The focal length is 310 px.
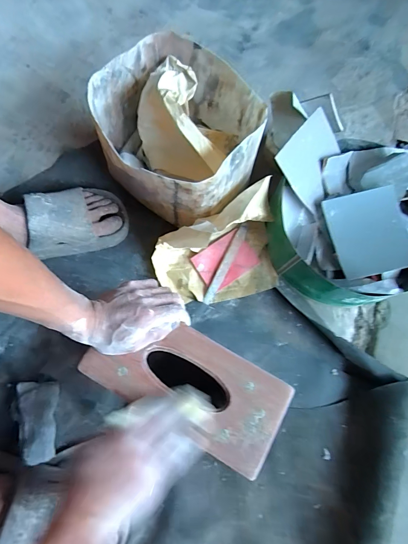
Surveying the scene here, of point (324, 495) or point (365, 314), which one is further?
point (365, 314)

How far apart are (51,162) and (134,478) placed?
1.821 ft

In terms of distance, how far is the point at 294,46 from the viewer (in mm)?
697

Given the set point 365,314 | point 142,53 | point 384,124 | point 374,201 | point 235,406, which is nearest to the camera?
point 235,406

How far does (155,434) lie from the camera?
361 millimetres

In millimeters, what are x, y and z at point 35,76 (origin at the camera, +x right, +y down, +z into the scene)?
(-350, -404, 644)

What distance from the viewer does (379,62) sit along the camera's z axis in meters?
0.685

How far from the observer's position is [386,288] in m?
0.446

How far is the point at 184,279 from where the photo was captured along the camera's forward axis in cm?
52.7

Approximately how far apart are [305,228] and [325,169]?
103 mm

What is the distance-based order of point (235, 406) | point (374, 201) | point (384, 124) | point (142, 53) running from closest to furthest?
point (235, 406) < point (142, 53) < point (374, 201) < point (384, 124)

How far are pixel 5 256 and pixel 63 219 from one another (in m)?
0.245

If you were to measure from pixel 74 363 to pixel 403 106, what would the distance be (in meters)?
0.838

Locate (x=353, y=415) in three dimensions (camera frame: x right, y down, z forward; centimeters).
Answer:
(23.6, 22.6, 49.1)

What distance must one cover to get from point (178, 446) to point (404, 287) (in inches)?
15.40

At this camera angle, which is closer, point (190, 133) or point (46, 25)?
point (190, 133)

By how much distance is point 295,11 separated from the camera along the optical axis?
2.323 ft

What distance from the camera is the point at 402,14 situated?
2.345ft

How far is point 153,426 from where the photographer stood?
364 mm

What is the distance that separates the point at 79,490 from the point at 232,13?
2.964 ft

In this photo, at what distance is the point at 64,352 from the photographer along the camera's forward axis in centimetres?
49.1

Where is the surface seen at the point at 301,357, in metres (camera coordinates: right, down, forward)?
(0.163, 0.142, 0.519)

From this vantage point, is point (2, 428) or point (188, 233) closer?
point (188, 233)
